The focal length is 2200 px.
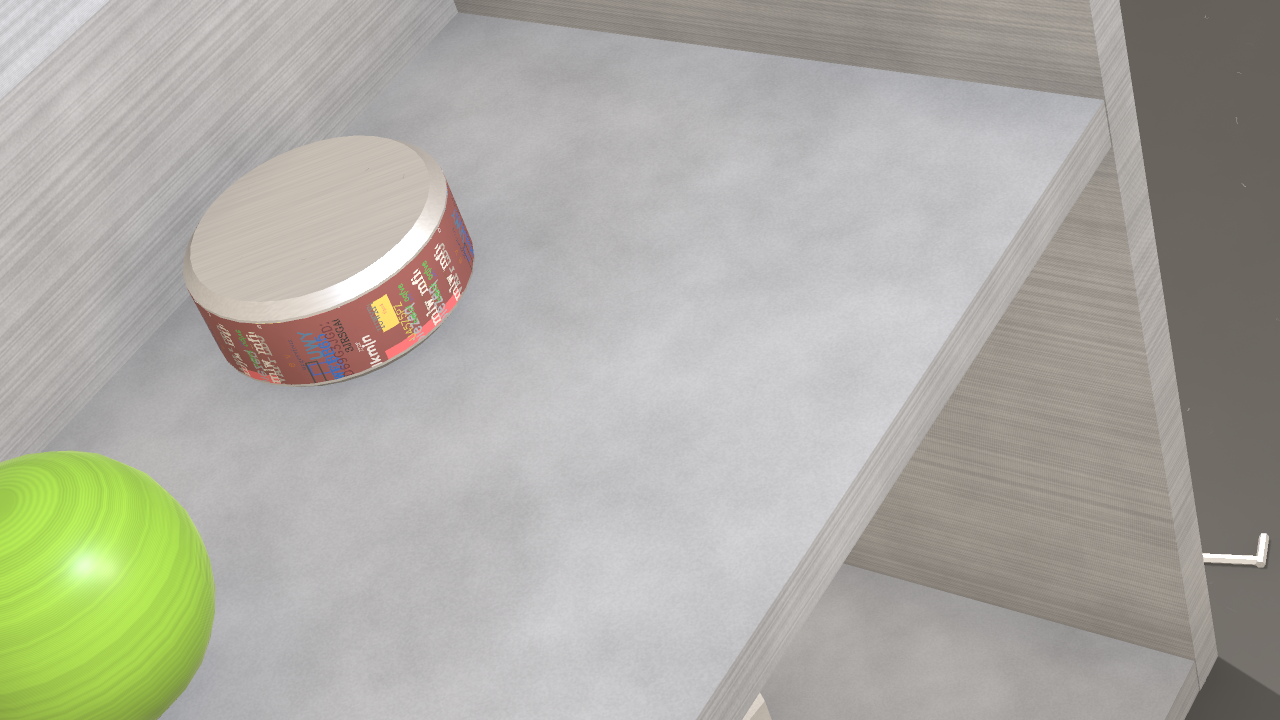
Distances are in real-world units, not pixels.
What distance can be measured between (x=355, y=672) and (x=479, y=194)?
0.196 m

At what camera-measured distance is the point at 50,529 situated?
0.536m

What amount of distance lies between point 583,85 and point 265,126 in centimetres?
10.7

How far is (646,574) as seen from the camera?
57.0cm

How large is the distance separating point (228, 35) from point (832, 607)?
354 millimetres

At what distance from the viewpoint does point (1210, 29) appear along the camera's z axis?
1.145 m

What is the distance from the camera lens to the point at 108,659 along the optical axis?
535 millimetres

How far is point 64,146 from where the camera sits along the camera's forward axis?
0.661 metres

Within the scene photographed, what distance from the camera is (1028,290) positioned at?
740 mm

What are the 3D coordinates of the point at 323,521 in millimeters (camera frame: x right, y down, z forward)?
(-89, 45, 618)

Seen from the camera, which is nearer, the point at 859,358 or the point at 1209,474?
the point at 859,358

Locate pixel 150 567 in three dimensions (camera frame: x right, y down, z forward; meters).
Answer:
(-0.121, 0.051, 0.543)

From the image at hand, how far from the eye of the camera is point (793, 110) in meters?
0.700

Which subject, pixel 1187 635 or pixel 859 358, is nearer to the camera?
pixel 859 358

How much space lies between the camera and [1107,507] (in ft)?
2.620

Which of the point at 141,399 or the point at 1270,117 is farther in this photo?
the point at 1270,117

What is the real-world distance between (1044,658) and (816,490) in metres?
0.312

